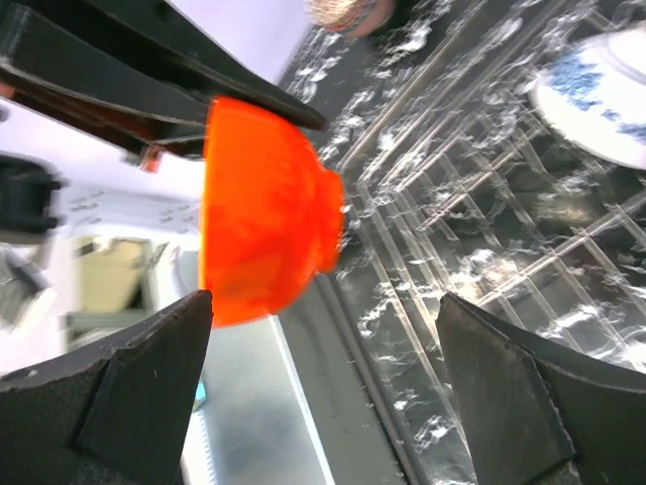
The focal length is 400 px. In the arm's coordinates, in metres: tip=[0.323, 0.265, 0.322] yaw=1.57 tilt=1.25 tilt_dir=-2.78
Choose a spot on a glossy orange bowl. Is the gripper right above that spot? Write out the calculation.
Glossy orange bowl: at (273, 204)
Spot straight below the gripper: (570, 318)
Offset right in the image ≈ -0.008 m
Offset up in the image ≈ 0.035 m
Image right, in the arm's axes = (cos(yaw), sin(yaw)) = (cos(1.57), sin(1.57)) = (0.001, 1.000)
Image up, in the arm's axes = (-sin(yaw), cos(yaw)) = (-1.000, 0.001)
Move = offset right × image right + offset up × image up = -0.008 × (0.001, 1.000) + 0.035 × (-1.000, 0.001) = (-0.035, -0.008) m
Goal = tip + move = (0.323, 0.265) + (-0.035, -0.008) = (0.288, 0.257) m
Distance to move = √((-0.035)² + (-0.008)²) = 0.036 m
Lined up (within 0.02 m)? 0.036 ≥ 0.02, so no
